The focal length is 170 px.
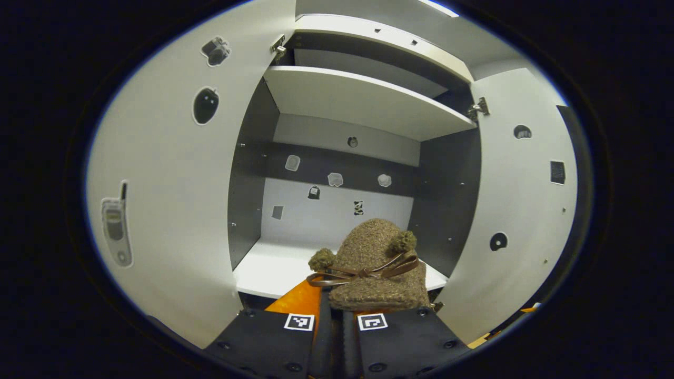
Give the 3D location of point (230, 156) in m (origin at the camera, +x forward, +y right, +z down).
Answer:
(0.197, -0.148, -0.058)

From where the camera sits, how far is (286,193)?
0.497 metres

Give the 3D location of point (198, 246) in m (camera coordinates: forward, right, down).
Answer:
(0.134, -0.157, 0.070)

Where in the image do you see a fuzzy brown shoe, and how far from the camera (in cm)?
(376, 268), 11.5 cm

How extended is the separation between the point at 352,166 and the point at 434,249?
386 millimetres

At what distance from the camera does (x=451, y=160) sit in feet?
1.287

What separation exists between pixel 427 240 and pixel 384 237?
1.336 feet

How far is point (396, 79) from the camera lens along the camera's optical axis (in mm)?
396

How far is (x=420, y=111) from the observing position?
0.320 meters

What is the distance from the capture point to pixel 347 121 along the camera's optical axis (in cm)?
47.8

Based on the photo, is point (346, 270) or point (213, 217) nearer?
point (346, 270)

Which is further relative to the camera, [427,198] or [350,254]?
[427,198]

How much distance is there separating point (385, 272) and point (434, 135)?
506mm

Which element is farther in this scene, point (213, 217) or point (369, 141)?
point (369, 141)

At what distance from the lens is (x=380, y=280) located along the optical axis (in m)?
0.100

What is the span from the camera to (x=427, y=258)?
16.92 inches

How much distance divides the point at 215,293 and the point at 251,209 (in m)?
0.277

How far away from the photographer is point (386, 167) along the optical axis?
52.3 cm
